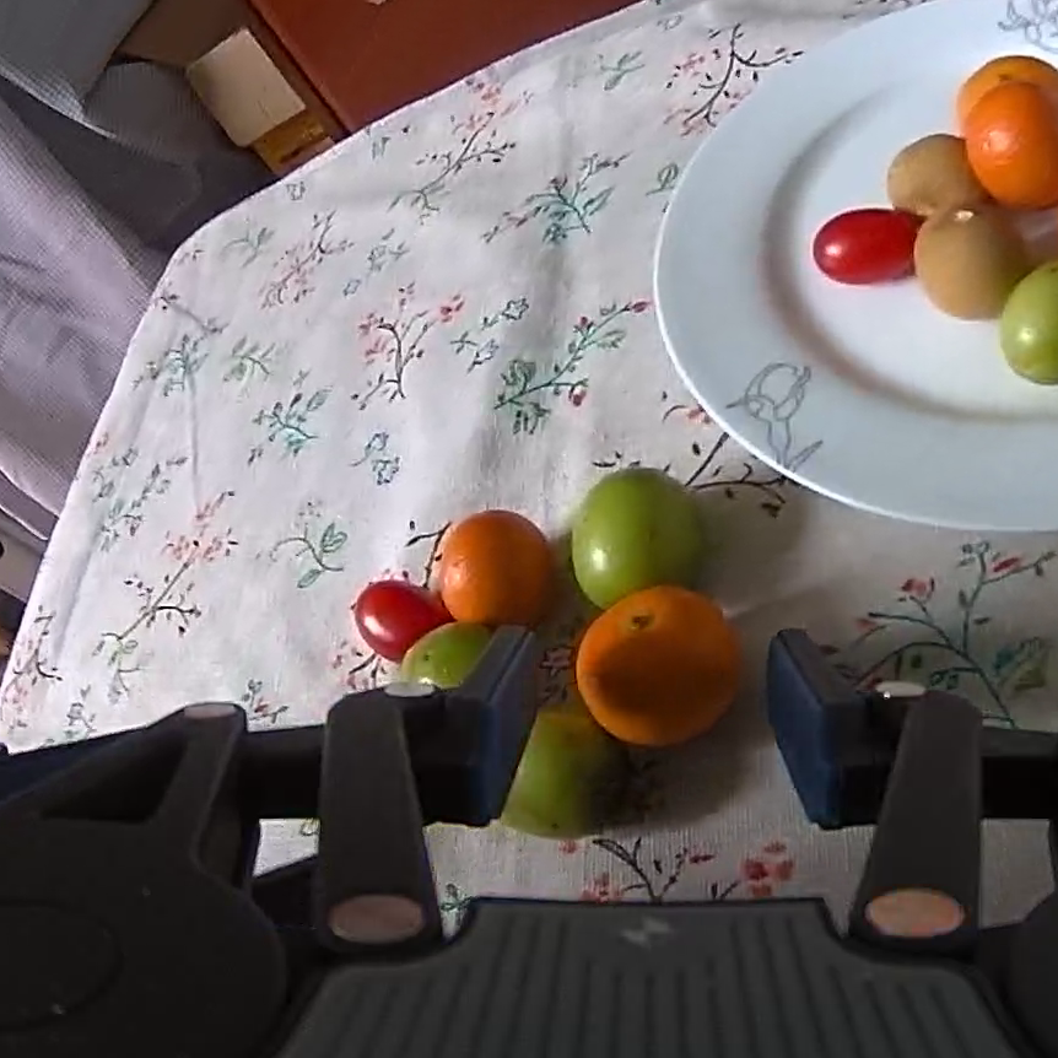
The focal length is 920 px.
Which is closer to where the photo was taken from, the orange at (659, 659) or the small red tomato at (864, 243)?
orange

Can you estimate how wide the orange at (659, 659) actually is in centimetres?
3.2

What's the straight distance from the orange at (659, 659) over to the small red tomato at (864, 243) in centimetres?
11.7

